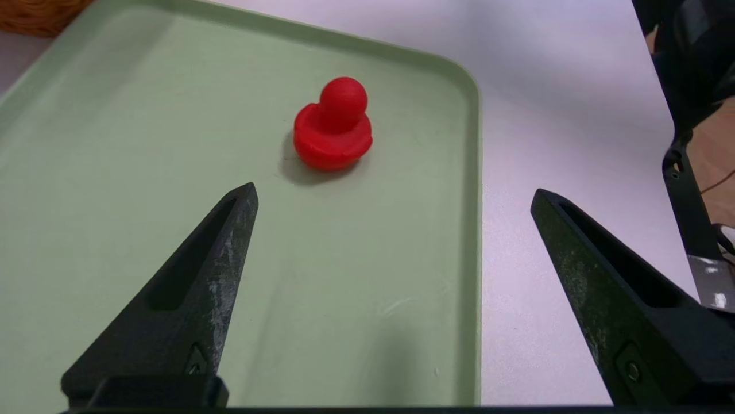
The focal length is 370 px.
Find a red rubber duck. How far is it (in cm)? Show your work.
Pixel: (333, 130)
Opposite edges: (303, 161), (367, 98)
Size in the image = √((367 − 303)² + (161 − 98)²) = 90 px
Actual size ≈ 4.9 cm
Depth = focal length × actual size / size in the image = 370 × 4.9 / 90 = 20.1 cm
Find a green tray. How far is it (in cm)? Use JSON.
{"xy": [149, 111], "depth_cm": 22.2}
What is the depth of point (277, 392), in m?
0.161
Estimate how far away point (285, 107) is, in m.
0.239
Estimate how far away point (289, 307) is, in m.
0.179
